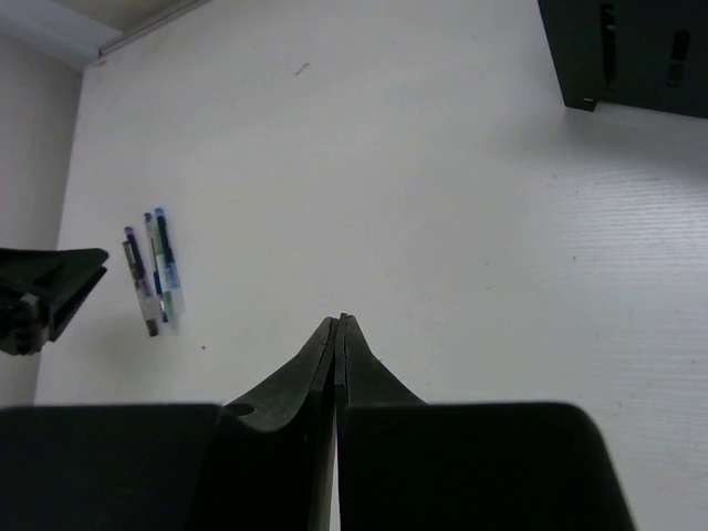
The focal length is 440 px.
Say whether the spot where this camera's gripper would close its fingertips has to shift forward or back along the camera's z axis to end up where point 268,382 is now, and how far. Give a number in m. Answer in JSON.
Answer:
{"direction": "back", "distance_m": 0.059}

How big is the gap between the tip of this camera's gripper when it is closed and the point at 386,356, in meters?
0.207

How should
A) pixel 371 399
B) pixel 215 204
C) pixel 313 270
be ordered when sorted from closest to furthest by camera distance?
1. pixel 371 399
2. pixel 313 270
3. pixel 215 204

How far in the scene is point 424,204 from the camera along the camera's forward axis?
35.0cm

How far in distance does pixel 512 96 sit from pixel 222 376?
1.195ft

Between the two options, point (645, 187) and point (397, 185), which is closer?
point (645, 187)

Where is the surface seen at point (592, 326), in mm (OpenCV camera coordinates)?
(149, 37, 274)

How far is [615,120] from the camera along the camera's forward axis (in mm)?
284

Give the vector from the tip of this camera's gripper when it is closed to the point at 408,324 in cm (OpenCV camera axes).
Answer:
(4.6, 2.4, 19.3)

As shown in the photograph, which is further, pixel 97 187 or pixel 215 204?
pixel 97 187

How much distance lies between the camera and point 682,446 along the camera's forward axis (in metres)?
0.243

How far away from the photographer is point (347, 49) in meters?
0.417

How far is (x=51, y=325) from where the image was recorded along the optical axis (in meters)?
0.357

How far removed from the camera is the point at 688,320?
24.9cm

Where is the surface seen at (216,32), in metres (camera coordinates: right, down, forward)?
(-0.173, -0.292, 0.535)

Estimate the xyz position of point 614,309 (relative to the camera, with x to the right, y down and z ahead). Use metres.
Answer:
(0.161, 0.025, 0.270)

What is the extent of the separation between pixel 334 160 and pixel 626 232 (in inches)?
9.60

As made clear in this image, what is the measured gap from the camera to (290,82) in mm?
452

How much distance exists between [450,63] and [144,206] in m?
0.414

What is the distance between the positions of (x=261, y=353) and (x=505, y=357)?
227 mm

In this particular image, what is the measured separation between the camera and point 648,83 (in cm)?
23.9

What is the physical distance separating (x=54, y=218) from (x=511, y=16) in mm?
756

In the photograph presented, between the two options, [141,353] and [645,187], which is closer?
[645,187]

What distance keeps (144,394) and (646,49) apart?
547 mm

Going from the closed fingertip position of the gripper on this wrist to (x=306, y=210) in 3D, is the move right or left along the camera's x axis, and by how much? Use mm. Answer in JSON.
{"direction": "left", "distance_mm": 41}

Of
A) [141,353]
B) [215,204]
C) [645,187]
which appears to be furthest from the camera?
[141,353]

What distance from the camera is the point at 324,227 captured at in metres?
0.400
